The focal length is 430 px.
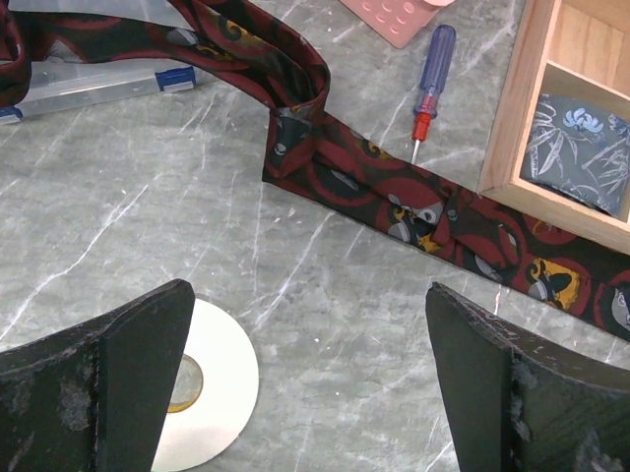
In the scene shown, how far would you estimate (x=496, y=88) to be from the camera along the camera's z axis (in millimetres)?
389

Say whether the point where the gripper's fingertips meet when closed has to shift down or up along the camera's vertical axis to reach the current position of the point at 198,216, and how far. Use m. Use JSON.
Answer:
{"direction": "up", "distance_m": 0.033}

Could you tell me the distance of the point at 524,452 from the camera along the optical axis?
0.246 ft

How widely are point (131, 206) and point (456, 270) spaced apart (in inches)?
10.45

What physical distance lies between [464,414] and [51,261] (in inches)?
11.79

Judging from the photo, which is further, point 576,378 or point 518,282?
point 518,282

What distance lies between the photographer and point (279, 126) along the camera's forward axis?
11.37 inches

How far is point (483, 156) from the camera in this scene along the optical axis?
378 millimetres

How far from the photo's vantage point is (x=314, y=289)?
33.6 centimetres

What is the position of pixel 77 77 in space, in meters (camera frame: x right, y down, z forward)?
(-0.155, -0.104, 0.280)

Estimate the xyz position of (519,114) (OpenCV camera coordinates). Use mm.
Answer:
(169, -100, 346)

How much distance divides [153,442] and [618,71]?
501mm

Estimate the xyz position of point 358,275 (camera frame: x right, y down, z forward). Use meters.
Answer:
(0.036, 0.032, 0.344)

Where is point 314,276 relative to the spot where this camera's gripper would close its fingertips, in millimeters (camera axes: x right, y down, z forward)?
(2, 14, 188)

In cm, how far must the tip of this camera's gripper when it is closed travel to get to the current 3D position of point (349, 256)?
19.7

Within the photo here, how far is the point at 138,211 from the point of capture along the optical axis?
318 mm

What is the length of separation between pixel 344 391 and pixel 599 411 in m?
0.29

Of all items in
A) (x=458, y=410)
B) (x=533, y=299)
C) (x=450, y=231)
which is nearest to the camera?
(x=458, y=410)

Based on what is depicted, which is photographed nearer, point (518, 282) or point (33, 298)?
point (33, 298)

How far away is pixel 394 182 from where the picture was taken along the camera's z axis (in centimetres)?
34.2

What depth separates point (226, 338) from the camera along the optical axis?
31.2cm

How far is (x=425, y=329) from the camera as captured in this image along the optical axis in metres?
0.35

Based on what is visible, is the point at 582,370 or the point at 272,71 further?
the point at 272,71

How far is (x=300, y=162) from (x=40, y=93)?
0.17m

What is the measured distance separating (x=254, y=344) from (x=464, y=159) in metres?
0.24

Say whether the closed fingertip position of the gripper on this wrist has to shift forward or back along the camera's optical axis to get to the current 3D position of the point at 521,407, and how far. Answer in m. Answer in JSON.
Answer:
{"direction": "back", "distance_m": 0.073}

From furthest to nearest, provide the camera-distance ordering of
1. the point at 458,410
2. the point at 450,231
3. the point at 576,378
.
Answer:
the point at 450,231, the point at 458,410, the point at 576,378
